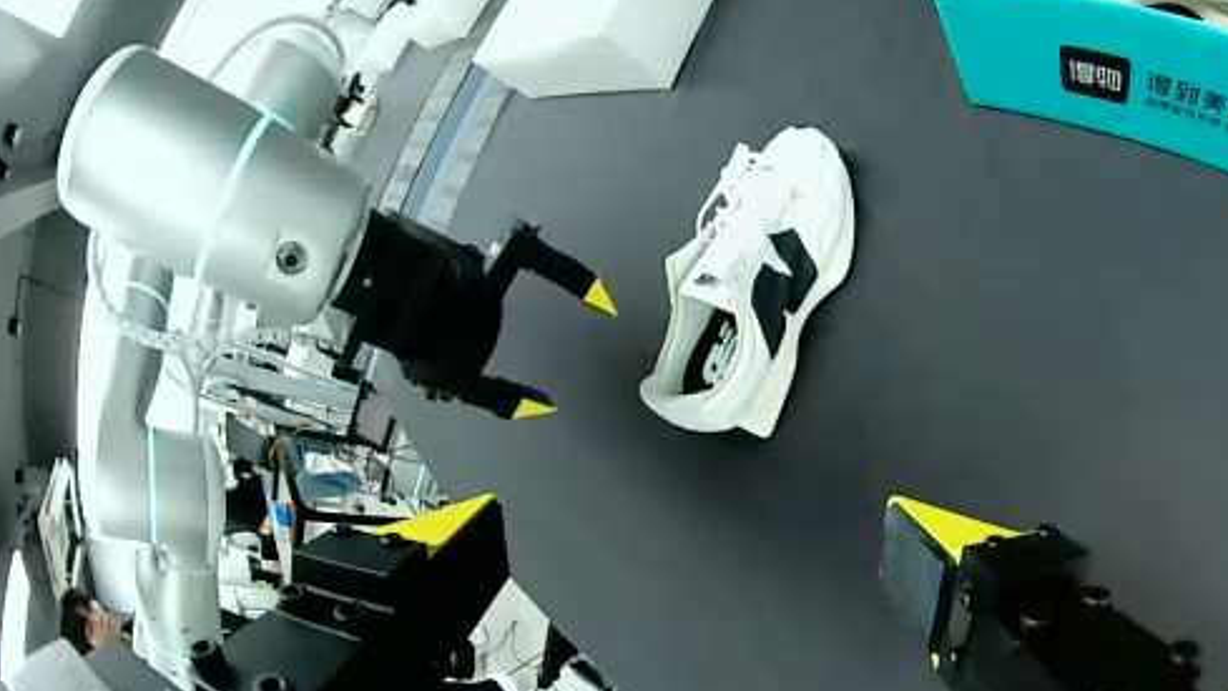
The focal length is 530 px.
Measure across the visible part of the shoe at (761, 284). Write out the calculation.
True size ≈ 12.7 cm
Edge pixels: (680, 246), (816, 310)
Size in pixels = √((816 - 680)² + (310 - 246)²) = 150 px
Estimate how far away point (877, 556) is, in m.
0.370
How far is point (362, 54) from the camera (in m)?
1.973
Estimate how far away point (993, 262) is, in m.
0.376
